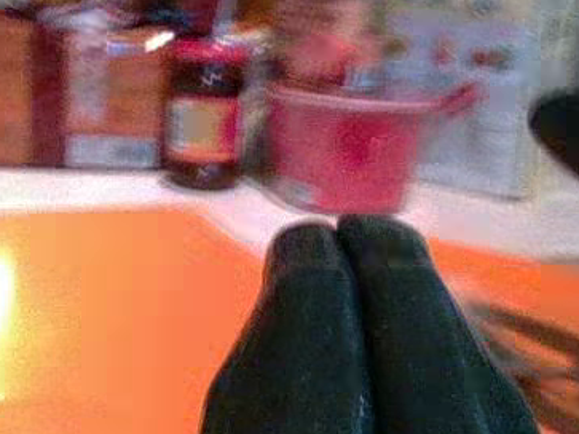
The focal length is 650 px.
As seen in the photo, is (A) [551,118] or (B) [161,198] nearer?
(A) [551,118]

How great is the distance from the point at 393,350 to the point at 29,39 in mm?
418

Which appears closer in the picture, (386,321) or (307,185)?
(386,321)

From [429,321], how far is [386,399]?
0.011 m

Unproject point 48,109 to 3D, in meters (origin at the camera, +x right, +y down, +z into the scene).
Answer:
(-0.163, -0.073, 0.439)

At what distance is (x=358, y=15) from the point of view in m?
0.407

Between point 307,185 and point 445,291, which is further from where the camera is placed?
point 307,185

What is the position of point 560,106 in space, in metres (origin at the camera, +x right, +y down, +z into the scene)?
(0.077, -0.031, 0.182)

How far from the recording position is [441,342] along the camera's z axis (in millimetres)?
67

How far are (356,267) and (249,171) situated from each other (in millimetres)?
388

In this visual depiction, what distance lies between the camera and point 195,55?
0.422 metres

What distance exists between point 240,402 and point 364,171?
1.153 feet

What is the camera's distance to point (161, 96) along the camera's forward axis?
0.451 meters

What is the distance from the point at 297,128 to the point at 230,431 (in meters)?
0.353

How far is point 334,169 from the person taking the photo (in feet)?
1.344

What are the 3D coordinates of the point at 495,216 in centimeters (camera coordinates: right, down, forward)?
(14.3, 0.0, 45.2)

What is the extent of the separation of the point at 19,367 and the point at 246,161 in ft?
0.906

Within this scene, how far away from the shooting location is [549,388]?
0.742 feet

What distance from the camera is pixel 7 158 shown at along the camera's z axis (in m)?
0.445

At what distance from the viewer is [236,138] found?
17.55 inches

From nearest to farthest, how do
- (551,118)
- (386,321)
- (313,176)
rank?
(386,321), (551,118), (313,176)

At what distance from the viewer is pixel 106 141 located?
0.455 m

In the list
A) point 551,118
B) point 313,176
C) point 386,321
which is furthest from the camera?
point 313,176
